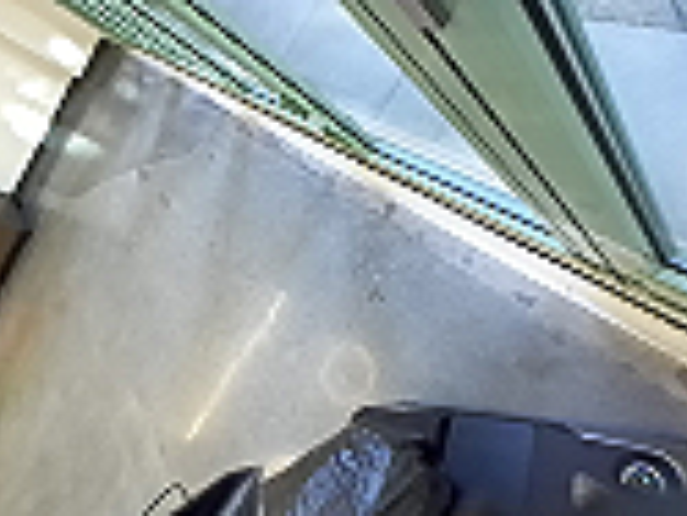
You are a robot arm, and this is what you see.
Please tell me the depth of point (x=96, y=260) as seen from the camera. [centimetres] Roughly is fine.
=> Point (x=96, y=260) sits about 284 cm away.
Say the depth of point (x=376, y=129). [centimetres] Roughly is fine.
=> Somewhere near 162 cm.
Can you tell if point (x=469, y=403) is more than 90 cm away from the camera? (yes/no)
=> Yes.
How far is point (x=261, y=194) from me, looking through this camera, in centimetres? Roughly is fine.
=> It's roughly 206 cm from the lens.
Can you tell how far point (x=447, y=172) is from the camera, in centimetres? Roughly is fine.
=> It's roughly 140 cm from the lens.
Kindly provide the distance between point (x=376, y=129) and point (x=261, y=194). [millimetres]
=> Roughly 653 mm in a straight line.
